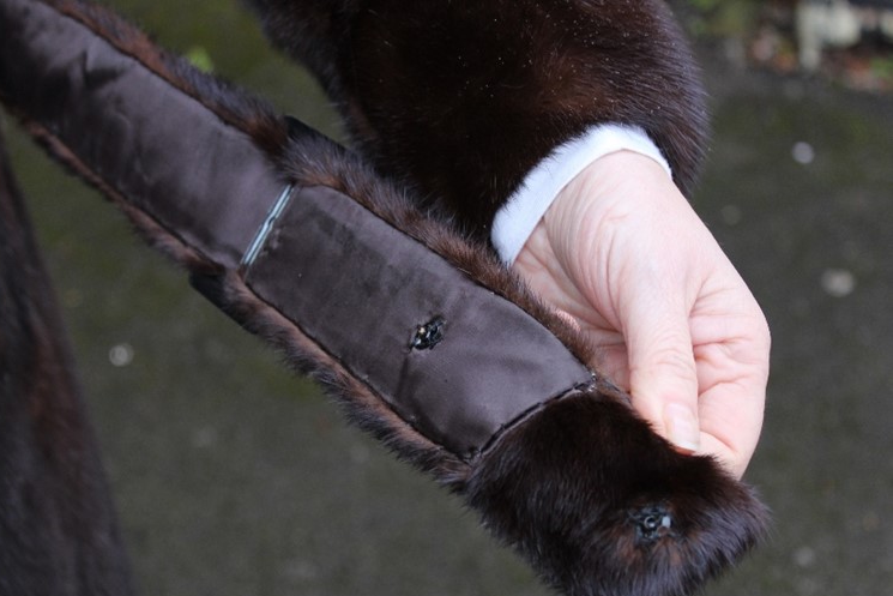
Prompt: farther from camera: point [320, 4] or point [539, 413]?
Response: point [320, 4]

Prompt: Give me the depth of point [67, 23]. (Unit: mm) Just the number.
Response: 669

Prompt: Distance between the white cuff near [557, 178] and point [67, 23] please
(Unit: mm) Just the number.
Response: 215

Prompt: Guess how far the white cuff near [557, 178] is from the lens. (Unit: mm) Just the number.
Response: 608

